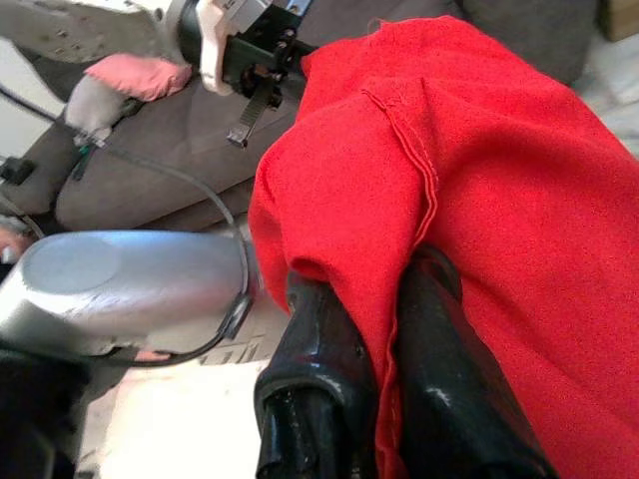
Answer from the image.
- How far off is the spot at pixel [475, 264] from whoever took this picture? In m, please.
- Approx. 0.095 metres
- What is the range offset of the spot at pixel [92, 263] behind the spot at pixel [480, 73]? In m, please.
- Approx. 0.117 metres
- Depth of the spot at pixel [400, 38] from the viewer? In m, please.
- Approx. 0.158 metres
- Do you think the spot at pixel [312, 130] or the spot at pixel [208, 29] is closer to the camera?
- The spot at pixel [312, 130]
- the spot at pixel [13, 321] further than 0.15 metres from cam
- Yep
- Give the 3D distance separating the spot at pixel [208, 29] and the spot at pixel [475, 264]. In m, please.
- Approx. 0.198 metres
